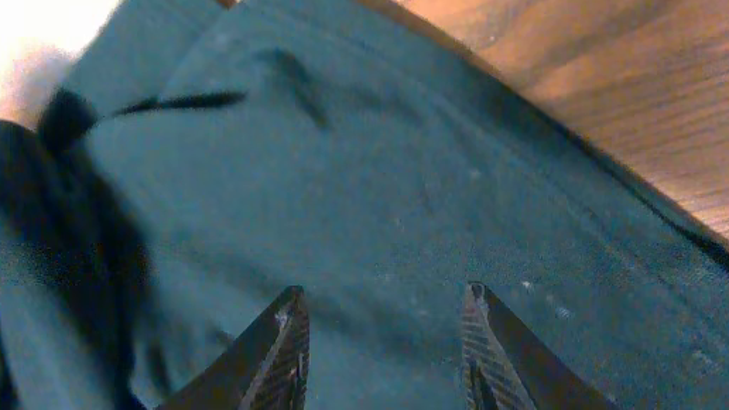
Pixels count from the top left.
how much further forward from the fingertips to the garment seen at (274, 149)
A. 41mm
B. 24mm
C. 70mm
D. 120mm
D
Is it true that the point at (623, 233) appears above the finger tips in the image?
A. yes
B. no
A
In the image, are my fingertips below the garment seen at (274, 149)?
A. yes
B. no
A
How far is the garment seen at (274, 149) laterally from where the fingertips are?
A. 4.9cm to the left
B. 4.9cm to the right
A
